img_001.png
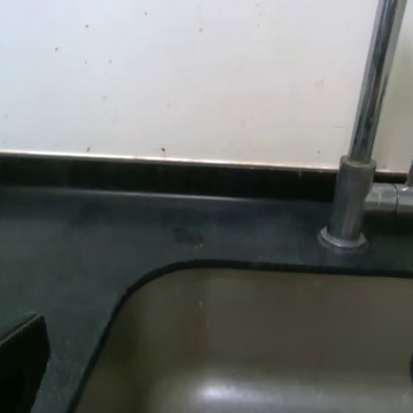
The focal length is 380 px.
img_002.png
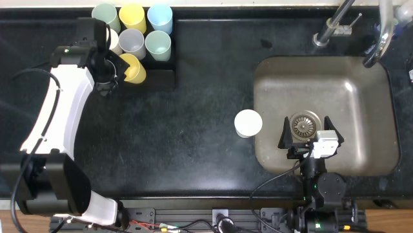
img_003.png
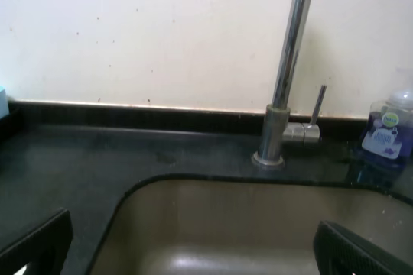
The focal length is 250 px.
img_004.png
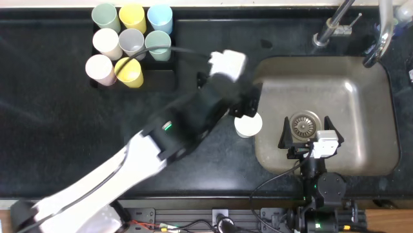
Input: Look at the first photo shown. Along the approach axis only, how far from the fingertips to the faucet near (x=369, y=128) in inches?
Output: 11.1
